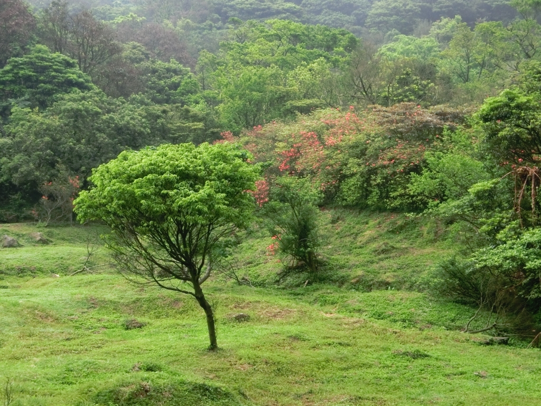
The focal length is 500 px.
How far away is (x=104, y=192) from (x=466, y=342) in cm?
908

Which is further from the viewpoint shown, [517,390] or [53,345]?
[53,345]

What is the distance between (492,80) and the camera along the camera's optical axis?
3262 cm

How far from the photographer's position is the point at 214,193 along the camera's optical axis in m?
8.98

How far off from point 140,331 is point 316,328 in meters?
4.59

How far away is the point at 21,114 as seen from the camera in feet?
92.7

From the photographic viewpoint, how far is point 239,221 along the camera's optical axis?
9898 millimetres

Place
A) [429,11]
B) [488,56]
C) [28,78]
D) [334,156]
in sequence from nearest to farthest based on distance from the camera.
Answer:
[334,156] < [28,78] < [488,56] < [429,11]

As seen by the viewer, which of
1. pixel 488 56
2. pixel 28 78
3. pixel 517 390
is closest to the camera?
pixel 517 390

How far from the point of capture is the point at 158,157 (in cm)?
919

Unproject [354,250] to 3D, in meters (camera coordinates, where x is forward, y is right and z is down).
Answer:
(20.05, 3.41, 1.93)

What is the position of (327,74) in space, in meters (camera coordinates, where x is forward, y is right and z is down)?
(34.34, 3.97, -8.87)

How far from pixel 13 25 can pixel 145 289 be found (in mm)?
24911

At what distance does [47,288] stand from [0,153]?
44.8 ft

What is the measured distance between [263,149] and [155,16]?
49856 mm

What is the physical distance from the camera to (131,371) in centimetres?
834

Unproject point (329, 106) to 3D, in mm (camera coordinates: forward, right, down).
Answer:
(32000, 3834, -6220)

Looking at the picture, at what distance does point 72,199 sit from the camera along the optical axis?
25859 millimetres

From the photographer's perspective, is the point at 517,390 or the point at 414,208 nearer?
the point at 517,390

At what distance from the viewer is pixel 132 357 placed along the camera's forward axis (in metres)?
9.95

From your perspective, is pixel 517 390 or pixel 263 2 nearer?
pixel 517 390

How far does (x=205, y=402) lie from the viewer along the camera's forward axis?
291 inches

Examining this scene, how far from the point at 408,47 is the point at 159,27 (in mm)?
25762
